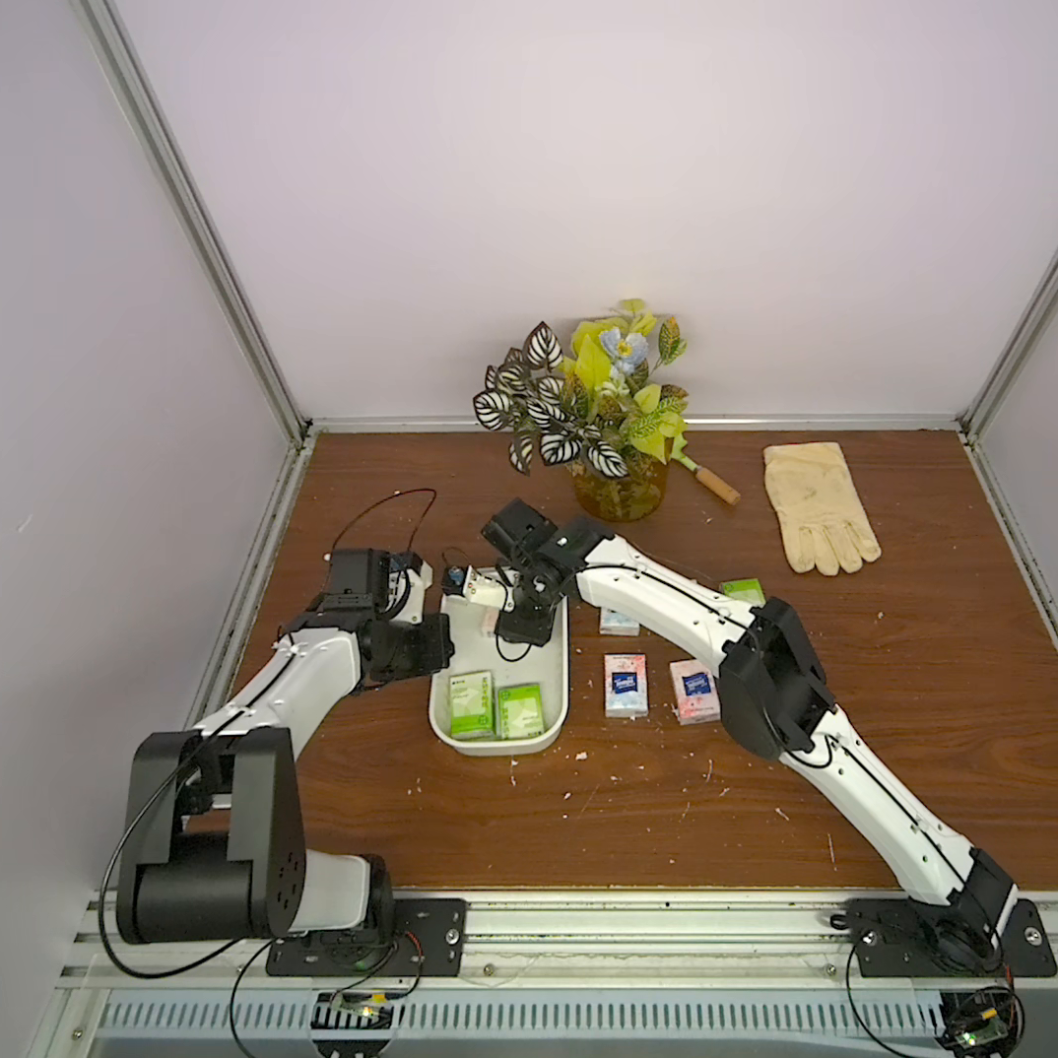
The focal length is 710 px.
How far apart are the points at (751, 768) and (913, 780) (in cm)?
19.3
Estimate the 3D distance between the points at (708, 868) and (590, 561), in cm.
38.2
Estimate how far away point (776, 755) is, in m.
0.64
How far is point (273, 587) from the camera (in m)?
1.05
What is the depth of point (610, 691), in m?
0.90
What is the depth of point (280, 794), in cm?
44.9
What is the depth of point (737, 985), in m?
0.73
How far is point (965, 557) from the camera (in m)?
1.07
